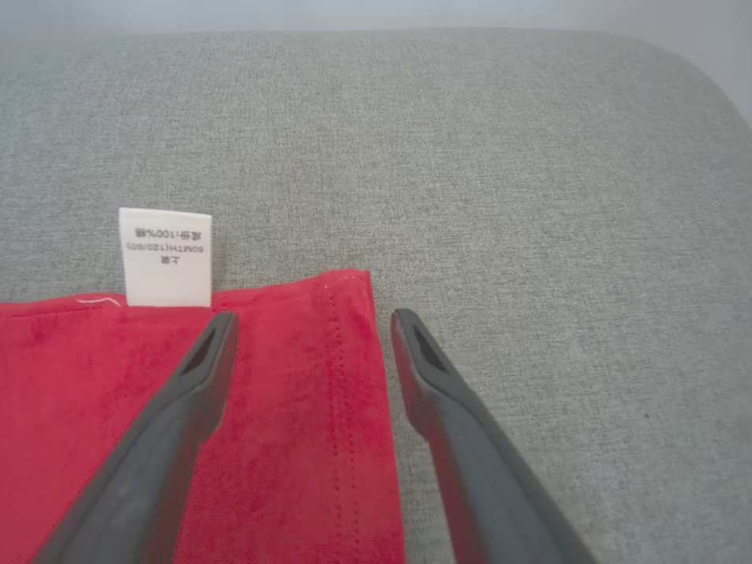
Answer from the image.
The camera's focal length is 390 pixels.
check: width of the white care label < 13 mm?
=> No
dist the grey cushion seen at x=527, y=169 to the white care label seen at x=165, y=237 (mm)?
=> Roughly 157 mm
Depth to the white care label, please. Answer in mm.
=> Roughly 113 mm
